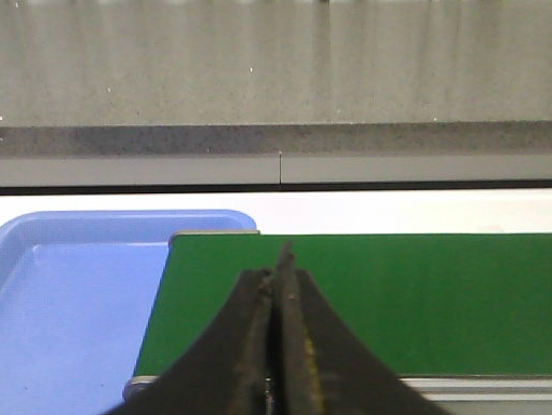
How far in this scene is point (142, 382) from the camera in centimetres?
33.8

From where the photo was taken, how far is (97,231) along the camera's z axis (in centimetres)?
55.8

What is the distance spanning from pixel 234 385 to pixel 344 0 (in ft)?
3.839

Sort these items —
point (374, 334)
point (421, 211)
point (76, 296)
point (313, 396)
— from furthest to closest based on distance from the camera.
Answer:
1. point (421, 211)
2. point (76, 296)
3. point (374, 334)
4. point (313, 396)

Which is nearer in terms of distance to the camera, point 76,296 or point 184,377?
point 184,377

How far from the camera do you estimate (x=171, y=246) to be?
1.479 ft

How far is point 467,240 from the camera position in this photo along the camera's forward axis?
17.85 inches

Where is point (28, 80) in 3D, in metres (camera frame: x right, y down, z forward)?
(-0.338, -0.174, 0.722)

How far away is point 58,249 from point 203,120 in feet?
0.681

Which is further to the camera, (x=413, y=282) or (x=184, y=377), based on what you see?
(x=413, y=282)

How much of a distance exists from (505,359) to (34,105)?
57.9cm

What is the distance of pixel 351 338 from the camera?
0.086 metres

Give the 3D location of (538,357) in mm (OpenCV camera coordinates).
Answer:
(170, 97, 352)

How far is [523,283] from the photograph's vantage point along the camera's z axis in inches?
16.16

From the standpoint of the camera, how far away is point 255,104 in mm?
644

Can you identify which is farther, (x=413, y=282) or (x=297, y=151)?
(x=297, y=151)

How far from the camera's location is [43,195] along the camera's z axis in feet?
2.138

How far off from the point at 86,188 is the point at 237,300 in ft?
1.961

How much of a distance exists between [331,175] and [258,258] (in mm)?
237

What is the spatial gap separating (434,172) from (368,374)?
0.600m

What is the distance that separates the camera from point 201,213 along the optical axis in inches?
22.04

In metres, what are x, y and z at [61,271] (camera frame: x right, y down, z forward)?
(-0.211, 0.063, 0.526)

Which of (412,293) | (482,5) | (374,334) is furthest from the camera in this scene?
(482,5)
